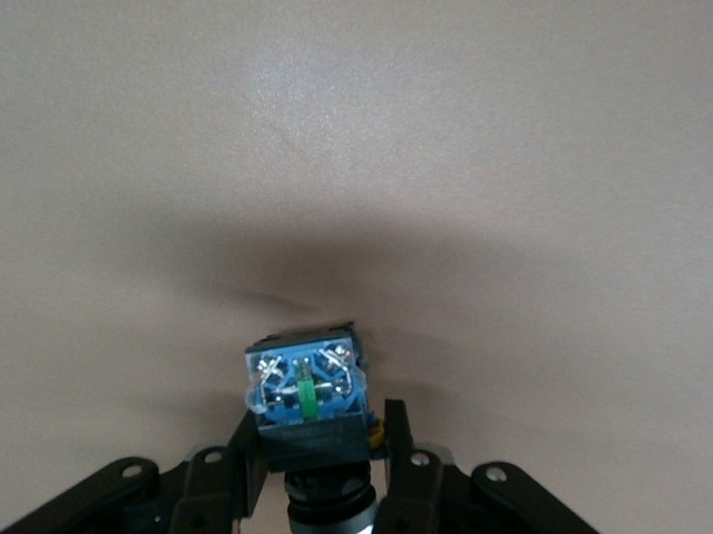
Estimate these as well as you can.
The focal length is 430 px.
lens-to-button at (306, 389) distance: 0.13 m
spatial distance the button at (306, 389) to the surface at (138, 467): 0.05 m
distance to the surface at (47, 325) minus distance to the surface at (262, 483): 0.03 m
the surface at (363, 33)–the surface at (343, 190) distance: 0.05 m
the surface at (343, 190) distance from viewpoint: 0.16 m
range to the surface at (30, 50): 0.15 m
